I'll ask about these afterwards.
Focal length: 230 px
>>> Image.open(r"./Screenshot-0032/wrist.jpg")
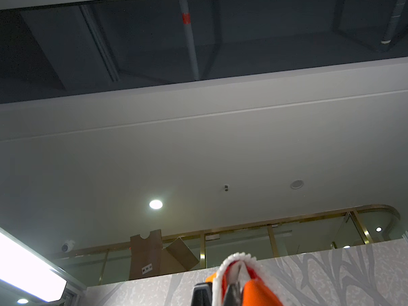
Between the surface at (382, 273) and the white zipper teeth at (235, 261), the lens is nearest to the white zipper teeth at (235, 261).
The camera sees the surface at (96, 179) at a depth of 204 cm.
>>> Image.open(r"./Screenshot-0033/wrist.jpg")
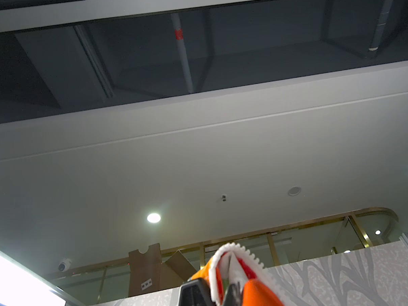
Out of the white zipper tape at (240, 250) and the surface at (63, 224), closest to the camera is the white zipper tape at (240, 250).
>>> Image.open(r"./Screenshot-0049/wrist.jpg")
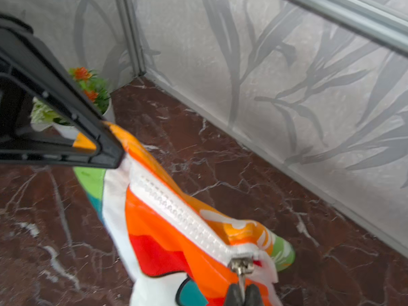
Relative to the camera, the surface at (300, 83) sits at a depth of 48 cm.
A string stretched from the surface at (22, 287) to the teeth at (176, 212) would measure 51 cm.
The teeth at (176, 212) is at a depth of 12 cm.
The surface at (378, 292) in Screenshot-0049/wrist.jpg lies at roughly 43 cm from the camera.
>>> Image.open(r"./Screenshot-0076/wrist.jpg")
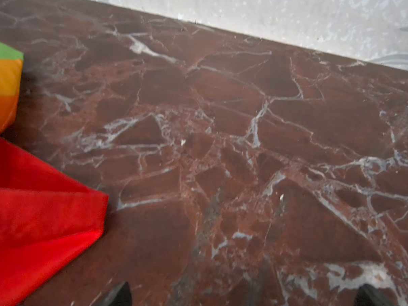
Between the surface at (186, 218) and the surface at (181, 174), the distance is 4 cm.
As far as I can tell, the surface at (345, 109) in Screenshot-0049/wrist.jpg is 43 cm from the camera.
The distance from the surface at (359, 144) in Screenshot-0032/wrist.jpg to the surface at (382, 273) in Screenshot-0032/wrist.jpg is 156 cm.
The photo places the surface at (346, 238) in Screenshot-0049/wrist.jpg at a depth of 49 cm.
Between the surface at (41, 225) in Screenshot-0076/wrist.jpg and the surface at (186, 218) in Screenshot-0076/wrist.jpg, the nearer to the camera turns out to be the surface at (41, 225) in Screenshot-0076/wrist.jpg.
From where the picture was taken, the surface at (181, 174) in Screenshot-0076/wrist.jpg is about 20 cm away.
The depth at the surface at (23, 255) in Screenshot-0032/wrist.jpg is 54 cm.
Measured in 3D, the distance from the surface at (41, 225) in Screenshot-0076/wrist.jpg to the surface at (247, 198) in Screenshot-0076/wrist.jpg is 13 cm.
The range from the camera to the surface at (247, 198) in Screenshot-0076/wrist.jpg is 19 cm.
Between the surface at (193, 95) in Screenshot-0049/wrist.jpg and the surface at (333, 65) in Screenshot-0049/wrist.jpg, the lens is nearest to the surface at (333, 65) in Screenshot-0049/wrist.jpg.
